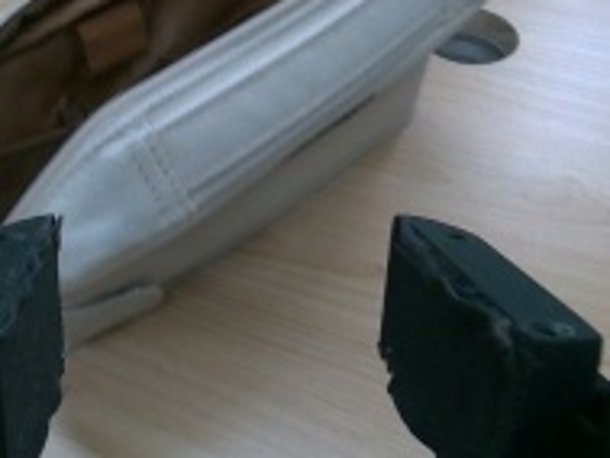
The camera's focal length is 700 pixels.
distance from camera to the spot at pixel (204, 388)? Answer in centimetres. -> 24.6 centimetres
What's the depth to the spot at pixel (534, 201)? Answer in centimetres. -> 31.3 centimetres
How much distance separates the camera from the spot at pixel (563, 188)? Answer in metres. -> 0.319 metres
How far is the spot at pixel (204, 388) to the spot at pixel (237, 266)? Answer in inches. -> 2.1 inches
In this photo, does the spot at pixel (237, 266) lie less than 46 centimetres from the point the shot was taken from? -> yes
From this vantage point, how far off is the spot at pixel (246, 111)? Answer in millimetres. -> 193 millimetres
